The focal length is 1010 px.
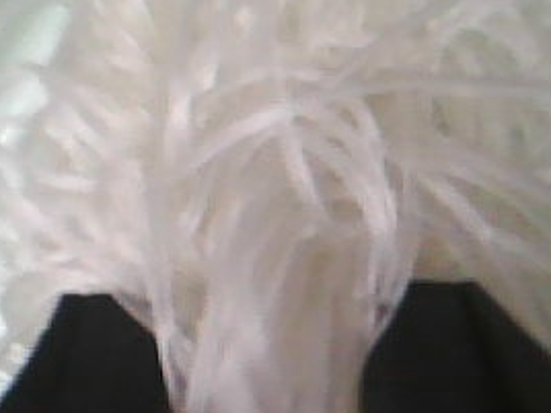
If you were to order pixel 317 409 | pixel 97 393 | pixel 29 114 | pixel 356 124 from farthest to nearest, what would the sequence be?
1. pixel 29 114
2. pixel 356 124
3. pixel 317 409
4. pixel 97 393

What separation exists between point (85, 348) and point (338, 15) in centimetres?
7.4

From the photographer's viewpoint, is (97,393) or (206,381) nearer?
(97,393)

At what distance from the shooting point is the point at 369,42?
15.1 cm

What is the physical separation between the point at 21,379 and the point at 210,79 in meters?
0.065

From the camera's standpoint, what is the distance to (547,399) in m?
0.086

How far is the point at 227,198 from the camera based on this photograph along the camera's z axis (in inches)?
5.23

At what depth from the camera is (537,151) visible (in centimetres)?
17.2

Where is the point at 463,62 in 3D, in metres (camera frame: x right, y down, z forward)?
(0.031, -0.024, 0.167)

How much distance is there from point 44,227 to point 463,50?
80 millimetres

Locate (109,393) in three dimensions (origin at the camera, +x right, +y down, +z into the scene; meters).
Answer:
(-0.015, 0.016, 0.092)

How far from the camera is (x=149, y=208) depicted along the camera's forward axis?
145 millimetres

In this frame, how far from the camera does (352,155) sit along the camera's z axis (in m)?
0.137

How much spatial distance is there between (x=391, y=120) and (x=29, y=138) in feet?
0.317

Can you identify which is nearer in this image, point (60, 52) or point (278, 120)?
point (278, 120)

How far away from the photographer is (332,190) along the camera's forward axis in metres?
0.135

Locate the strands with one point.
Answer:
(315,134)

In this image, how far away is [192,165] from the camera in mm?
141
